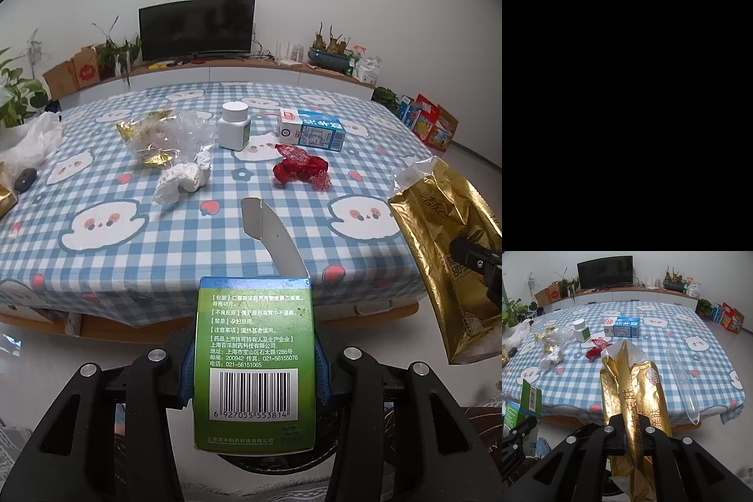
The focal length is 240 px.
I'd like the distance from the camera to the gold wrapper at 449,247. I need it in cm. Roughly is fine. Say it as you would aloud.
fourteen centimetres
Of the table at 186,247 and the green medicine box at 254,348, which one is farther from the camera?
the table
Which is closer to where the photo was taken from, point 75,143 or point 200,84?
point 75,143
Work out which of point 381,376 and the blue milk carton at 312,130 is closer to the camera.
point 381,376
